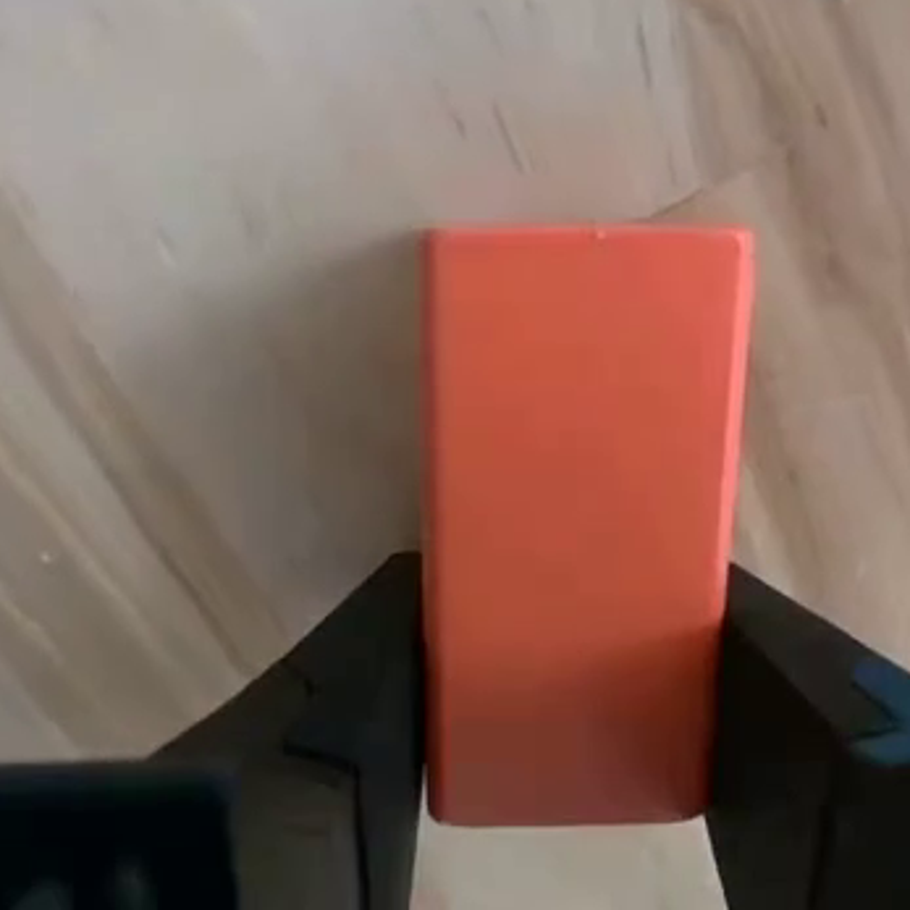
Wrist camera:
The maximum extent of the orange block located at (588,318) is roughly 0.058 meters.
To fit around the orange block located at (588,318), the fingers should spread 0.028 meters.
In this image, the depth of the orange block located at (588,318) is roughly 0.074 meters.
